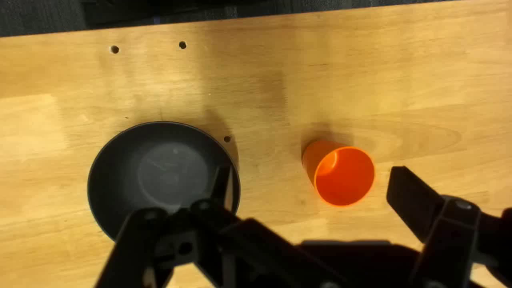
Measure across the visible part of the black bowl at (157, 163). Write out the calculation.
Physical span ≈ 16.7 cm
Edges: (87, 190), (230, 158)
Span in the image = √((230 - 87)² + (190 - 158)²) = 147 px
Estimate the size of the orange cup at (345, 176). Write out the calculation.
Physical span ≈ 9.1 cm
Edges: (302, 165), (372, 183)
Span in the image = √((372 - 302)² + (183 - 165)²) = 72 px
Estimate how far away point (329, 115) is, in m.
0.416
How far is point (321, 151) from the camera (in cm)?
36.8
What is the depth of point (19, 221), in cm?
39.3
